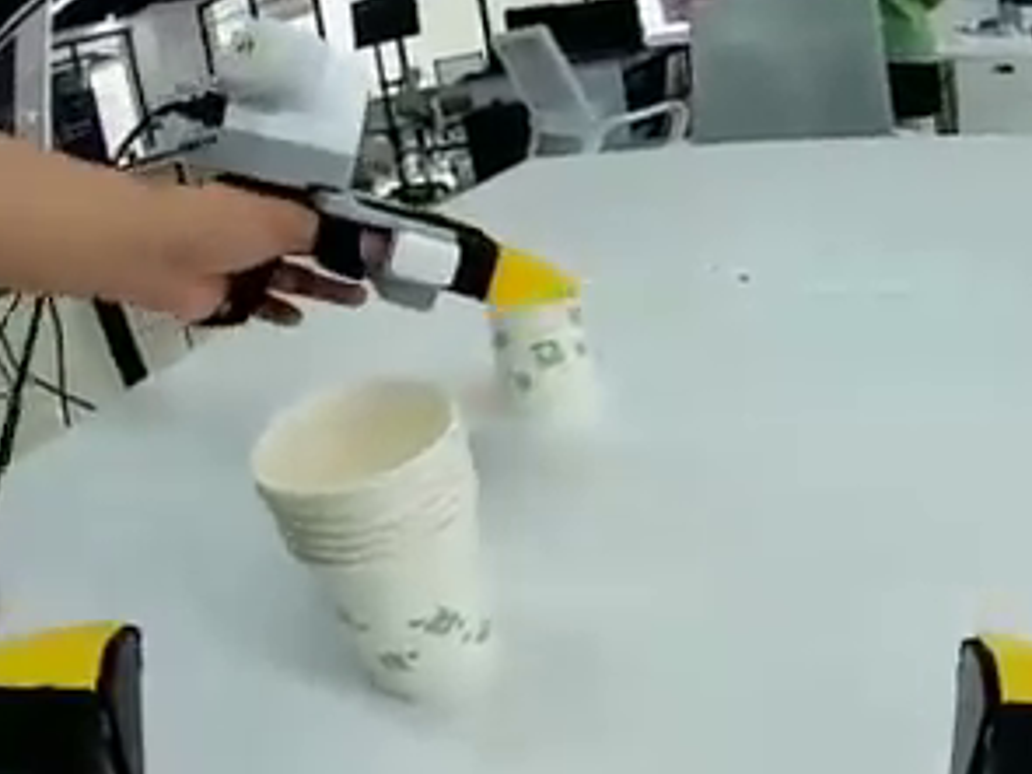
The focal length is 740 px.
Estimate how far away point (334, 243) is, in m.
0.333
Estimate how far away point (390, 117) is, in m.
4.928
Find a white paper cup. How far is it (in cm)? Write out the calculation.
Location: (543, 351)
Edges: (499, 369), (589, 357)
Apparent span = sqrt((589 - 499)^2 + (369 - 357)^2) = 91 px
True span: about 5.3 cm
Distance from the camera = focal length * true span / apparent span = 740 * 5.3 / 91 = 43.1 cm
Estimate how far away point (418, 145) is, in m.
5.120
